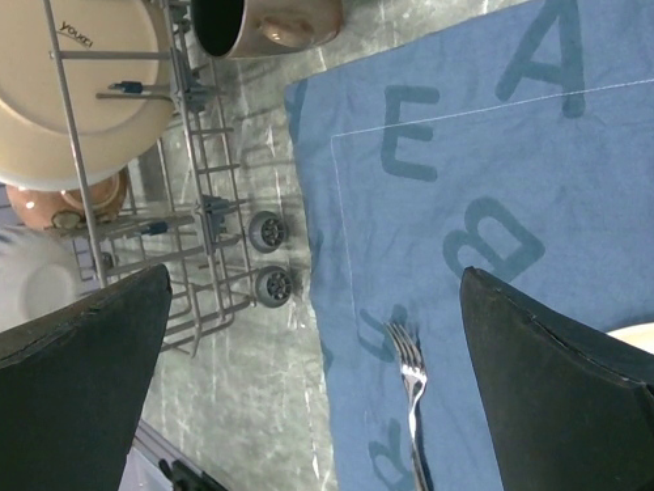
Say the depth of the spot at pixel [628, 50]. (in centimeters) 21.6 cm
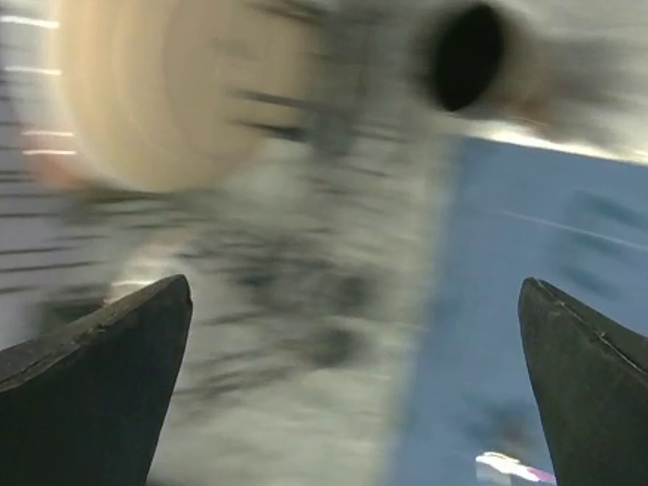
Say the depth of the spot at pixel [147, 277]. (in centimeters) 45.2 cm
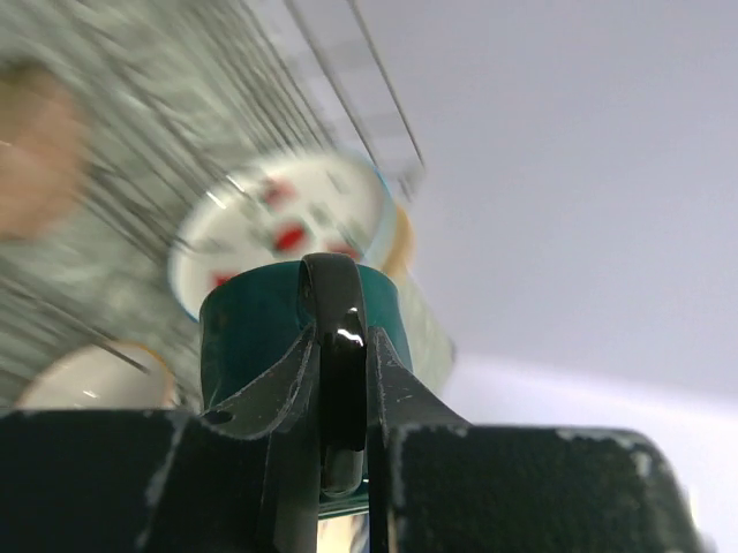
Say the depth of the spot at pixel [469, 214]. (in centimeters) 64.6 cm
